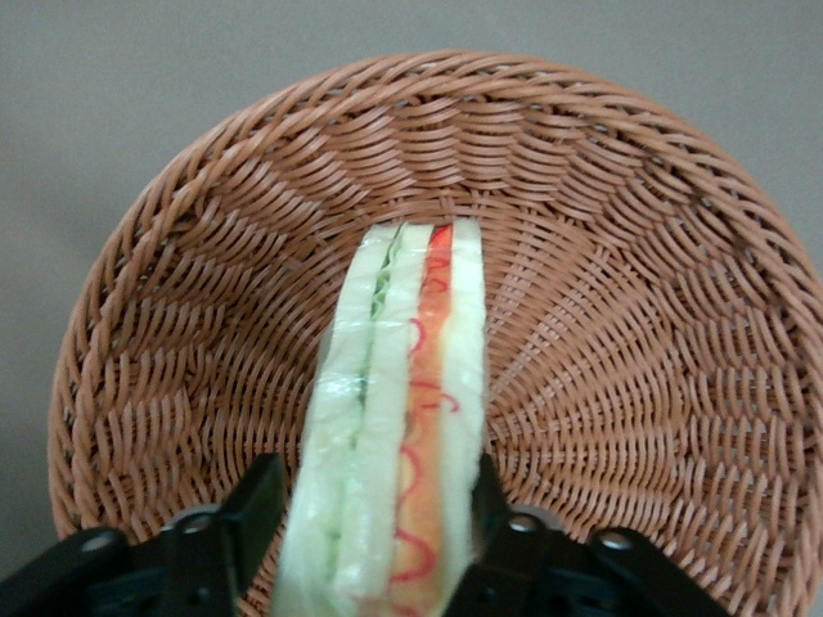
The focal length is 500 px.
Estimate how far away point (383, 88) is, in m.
0.166
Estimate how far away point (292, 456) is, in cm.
22.1
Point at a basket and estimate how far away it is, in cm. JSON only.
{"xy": [669, 321], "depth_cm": 21.9}
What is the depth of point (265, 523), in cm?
13.9
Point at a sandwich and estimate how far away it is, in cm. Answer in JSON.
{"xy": [397, 437], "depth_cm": 13.4}
